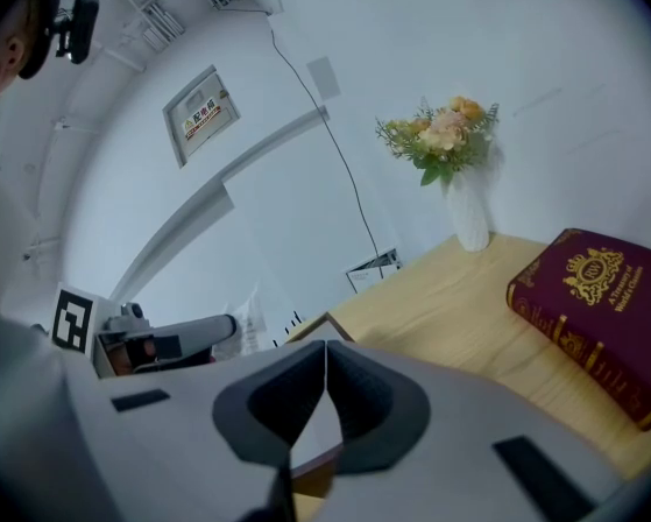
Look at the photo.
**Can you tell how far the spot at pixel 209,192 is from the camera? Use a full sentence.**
The depth of the spot at pixel 209,192 is 88.2 centimetres.

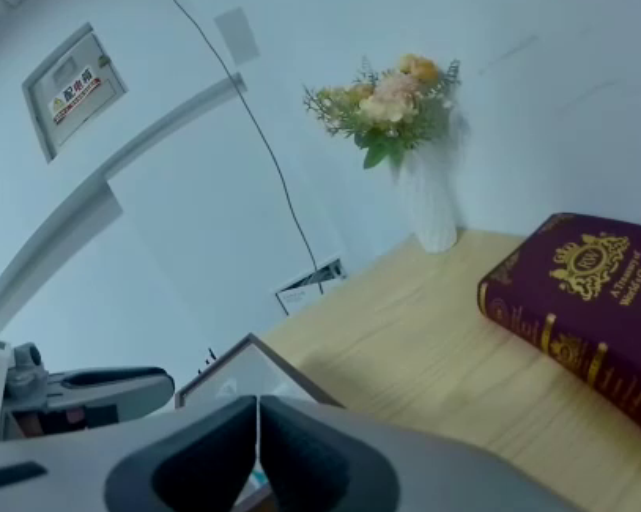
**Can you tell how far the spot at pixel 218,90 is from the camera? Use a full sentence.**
The depth of the spot at pixel 218,90 is 75.1 centimetres.

